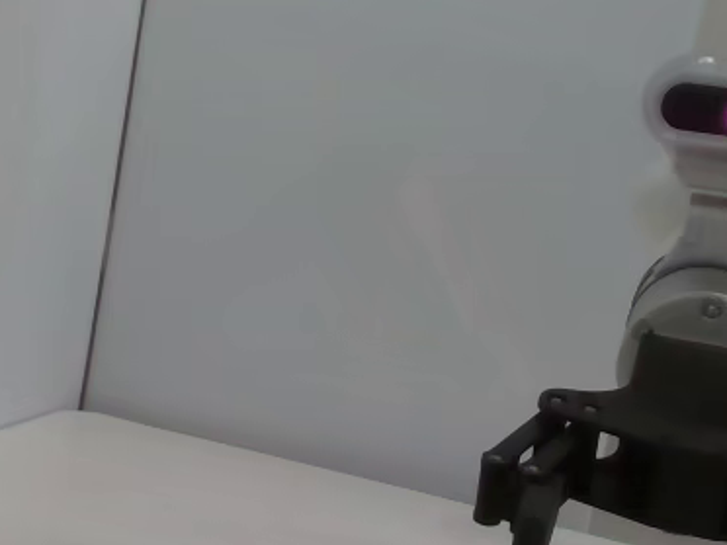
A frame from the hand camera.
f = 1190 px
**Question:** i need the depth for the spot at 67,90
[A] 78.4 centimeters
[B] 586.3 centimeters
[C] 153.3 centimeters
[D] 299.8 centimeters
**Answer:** A

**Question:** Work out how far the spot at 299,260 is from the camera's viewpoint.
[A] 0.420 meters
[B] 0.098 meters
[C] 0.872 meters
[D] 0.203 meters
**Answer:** C

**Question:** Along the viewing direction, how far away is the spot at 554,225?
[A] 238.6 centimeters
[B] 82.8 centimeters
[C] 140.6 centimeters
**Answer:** B

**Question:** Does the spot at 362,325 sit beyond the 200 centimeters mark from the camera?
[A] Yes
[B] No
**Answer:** B

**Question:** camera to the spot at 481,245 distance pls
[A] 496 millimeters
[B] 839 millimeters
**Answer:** B

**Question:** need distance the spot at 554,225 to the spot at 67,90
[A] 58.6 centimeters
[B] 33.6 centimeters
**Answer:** B

